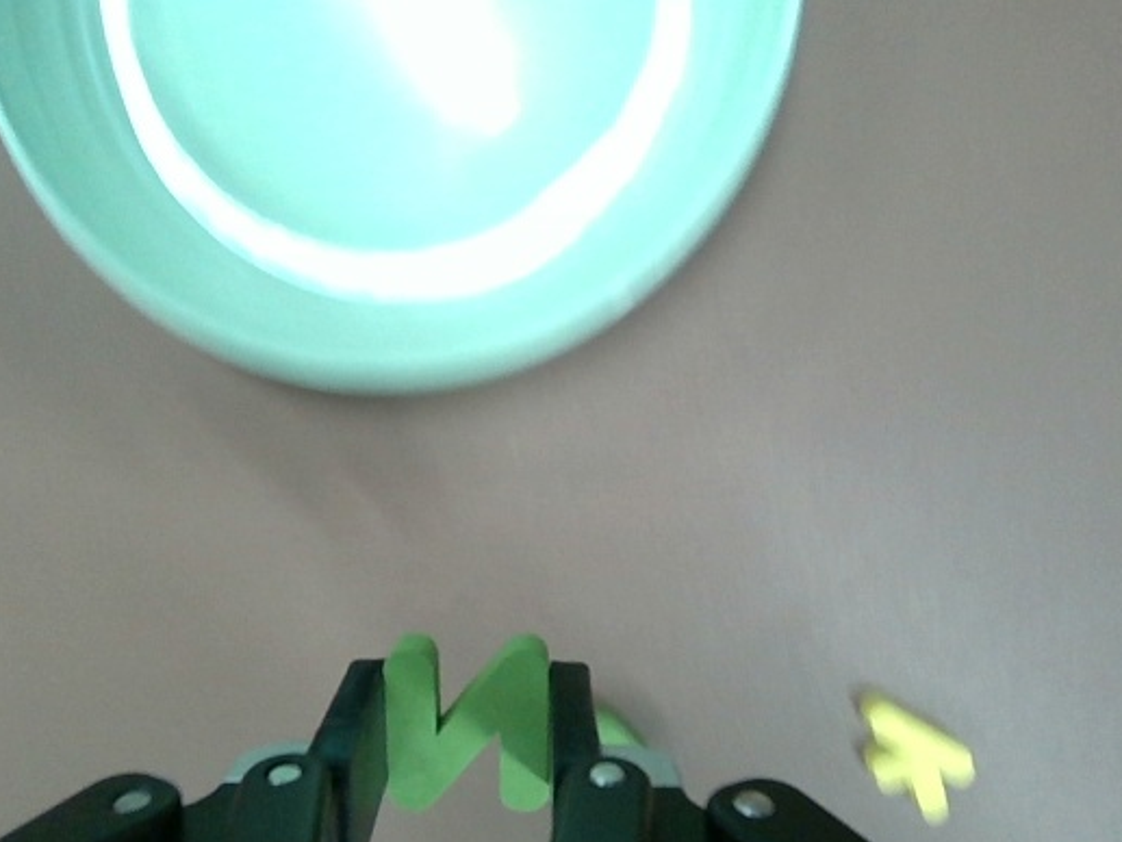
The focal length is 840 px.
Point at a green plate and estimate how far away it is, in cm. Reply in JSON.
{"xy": [81, 220], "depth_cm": 20.5}
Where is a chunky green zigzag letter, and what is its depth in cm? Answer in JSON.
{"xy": [463, 728], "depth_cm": 16.1}
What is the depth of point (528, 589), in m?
0.243
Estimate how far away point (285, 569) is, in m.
0.243
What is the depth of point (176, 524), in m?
0.241
